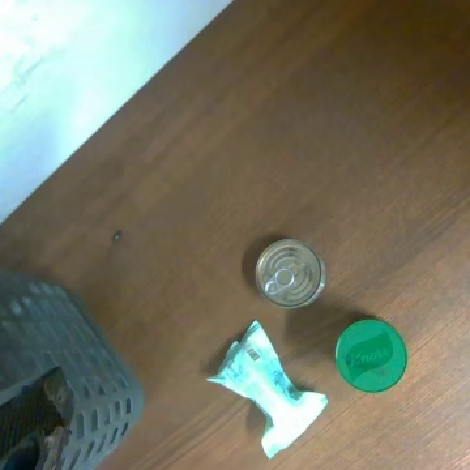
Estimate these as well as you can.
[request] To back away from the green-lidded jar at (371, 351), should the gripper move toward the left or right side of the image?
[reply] left
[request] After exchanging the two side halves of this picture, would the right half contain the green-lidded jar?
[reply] no
